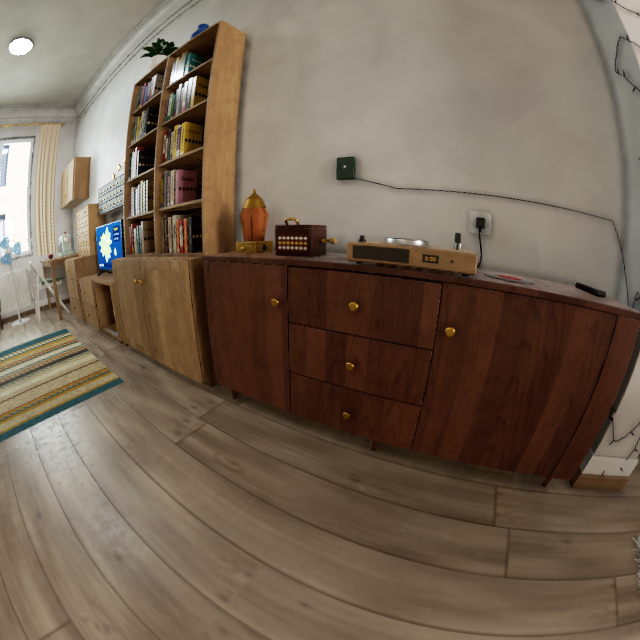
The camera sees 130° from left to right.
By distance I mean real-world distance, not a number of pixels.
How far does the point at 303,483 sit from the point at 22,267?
4.682m

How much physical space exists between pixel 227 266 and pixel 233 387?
56.3cm

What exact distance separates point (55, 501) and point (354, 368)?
124.9cm

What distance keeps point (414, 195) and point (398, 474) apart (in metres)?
1.058

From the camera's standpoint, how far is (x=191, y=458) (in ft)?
3.088

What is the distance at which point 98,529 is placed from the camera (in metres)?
0.529

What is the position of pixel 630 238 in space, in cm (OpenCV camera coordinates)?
(113.5, -29.8, 54.8)

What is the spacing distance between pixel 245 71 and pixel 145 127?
2.598 feet

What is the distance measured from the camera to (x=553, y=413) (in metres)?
0.622

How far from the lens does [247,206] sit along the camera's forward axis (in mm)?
1126

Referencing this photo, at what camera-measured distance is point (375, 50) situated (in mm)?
829

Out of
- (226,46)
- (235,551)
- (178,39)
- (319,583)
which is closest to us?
(319,583)

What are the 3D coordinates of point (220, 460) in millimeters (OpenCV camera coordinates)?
(-384, 542, 953)

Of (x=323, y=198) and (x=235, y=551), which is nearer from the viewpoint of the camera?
(x=235, y=551)

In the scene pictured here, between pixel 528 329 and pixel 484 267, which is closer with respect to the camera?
pixel 528 329

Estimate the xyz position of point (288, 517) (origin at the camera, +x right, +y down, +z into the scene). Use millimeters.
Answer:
(-99, 619, 734)

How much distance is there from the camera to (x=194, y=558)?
0.545 m

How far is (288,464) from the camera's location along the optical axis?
96.5 cm

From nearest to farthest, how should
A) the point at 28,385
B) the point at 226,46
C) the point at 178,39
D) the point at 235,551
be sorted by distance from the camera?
1. the point at 235,551
2. the point at 226,46
3. the point at 28,385
4. the point at 178,39

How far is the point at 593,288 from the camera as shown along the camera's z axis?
59.9cm

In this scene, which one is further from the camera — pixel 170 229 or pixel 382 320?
pixel 170 229

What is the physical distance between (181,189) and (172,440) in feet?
4.235

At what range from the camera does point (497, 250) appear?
892 mm
